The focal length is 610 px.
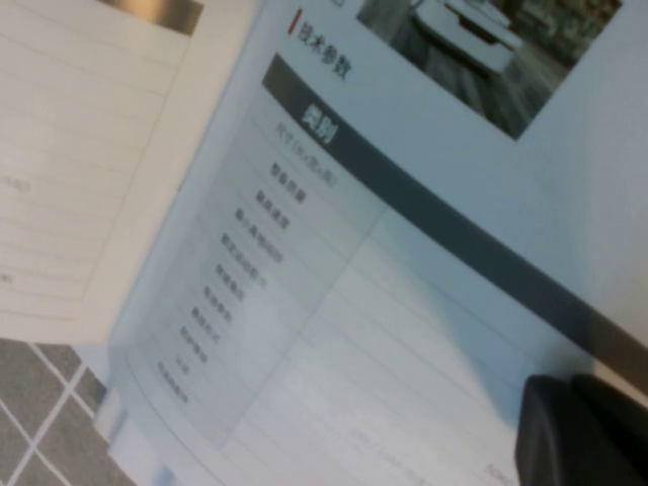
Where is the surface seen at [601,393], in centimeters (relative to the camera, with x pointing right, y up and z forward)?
(4.8, -2.3, 10.6)

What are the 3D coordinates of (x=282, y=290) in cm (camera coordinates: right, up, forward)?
(-0.9, -0.8, 14.7)

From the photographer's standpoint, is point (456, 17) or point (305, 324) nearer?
point (456, 17)

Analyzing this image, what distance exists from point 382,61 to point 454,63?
1.5 centimetres

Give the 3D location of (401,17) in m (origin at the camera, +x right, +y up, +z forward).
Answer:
(0.016, 0.047, 0.121)

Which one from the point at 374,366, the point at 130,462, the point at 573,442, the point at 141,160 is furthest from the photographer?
the point at 130,462

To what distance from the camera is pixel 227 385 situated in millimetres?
161

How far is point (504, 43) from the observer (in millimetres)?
113

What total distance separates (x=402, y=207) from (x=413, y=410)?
46mm

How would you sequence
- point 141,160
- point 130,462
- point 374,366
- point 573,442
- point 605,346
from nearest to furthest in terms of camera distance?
1. point 573,442
2. point 605,346
3. point 374,366
4. point 141,160
5. point 130,462

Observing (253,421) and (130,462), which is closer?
(253,421)

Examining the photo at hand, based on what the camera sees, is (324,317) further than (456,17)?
Yes

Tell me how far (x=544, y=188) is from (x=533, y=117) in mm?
13

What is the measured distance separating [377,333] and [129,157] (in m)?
0.082

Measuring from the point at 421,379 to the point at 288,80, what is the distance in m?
0.073

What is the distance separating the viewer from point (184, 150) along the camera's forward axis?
0.164 metres

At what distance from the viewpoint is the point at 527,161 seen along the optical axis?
115 mm

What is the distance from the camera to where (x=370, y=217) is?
0.131 m

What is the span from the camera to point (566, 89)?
110 mm

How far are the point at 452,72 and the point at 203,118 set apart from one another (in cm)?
7.0

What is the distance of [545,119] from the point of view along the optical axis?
0.370 ft

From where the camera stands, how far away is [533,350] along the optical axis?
122 millimetres

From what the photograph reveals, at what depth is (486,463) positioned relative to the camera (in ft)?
0.433
